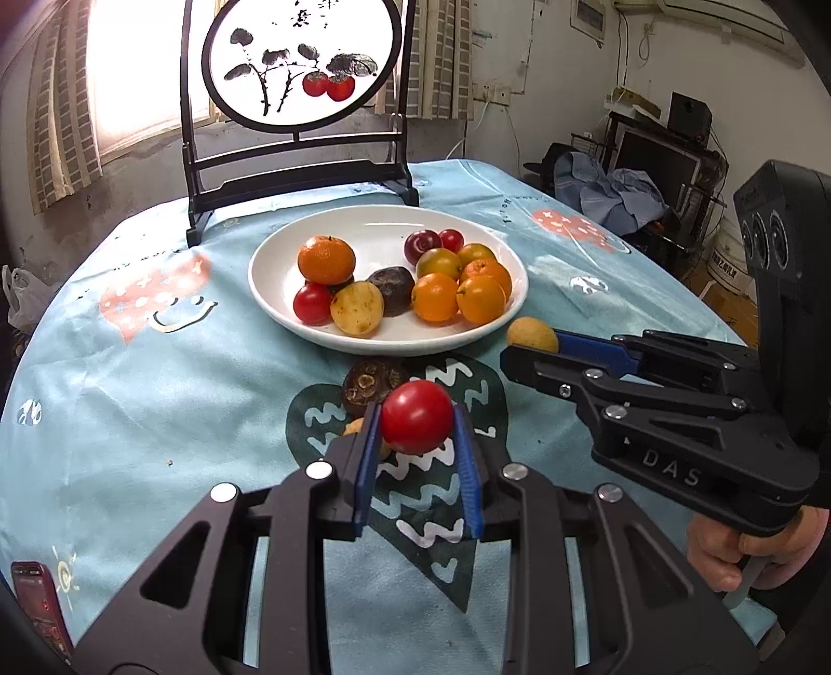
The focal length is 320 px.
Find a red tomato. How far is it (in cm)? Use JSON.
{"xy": [417, 423], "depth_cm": 10.7}
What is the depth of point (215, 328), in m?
0.239
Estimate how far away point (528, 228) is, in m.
0.414
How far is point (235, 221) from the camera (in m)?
0.402
